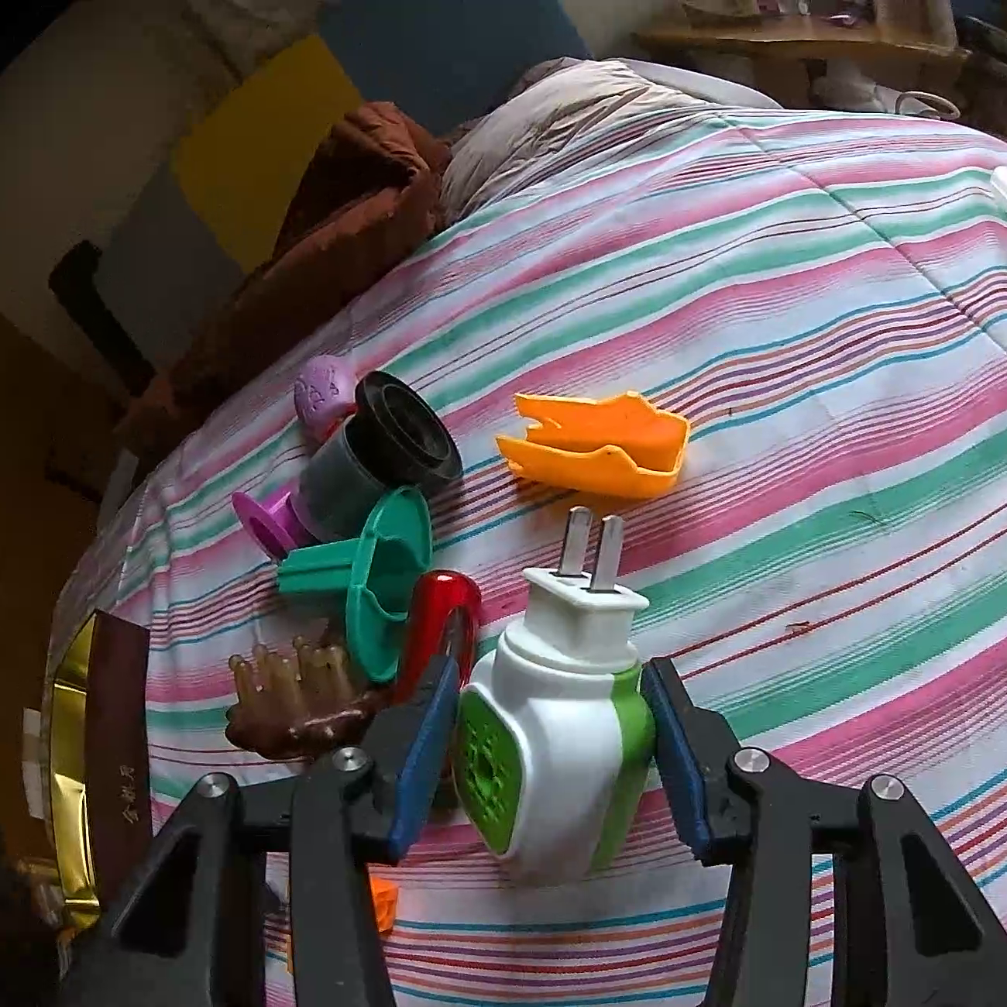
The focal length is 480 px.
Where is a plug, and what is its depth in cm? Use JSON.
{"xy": [560, 721], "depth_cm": 9.2}
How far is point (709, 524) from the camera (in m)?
0.15
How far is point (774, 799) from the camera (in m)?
0.06
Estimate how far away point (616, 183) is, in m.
0.26
